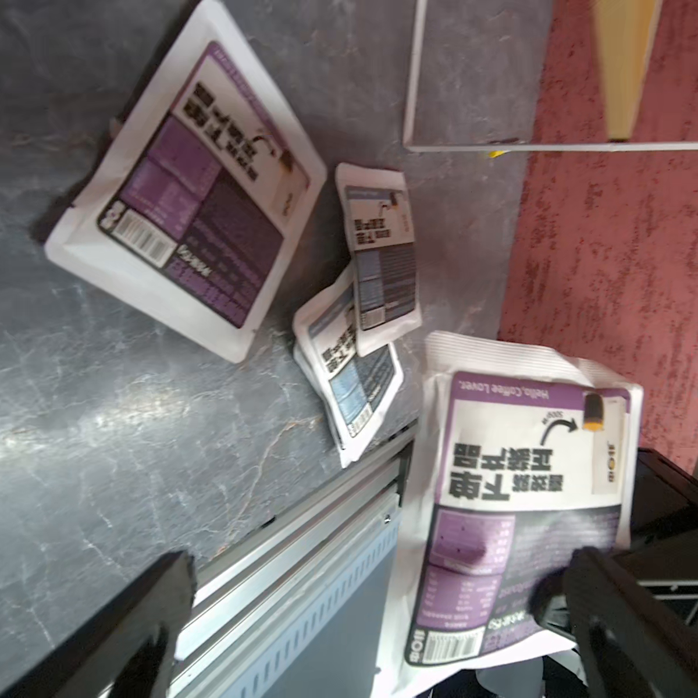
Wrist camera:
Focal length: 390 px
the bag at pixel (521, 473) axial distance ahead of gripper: 3cm
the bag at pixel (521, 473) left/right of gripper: Right
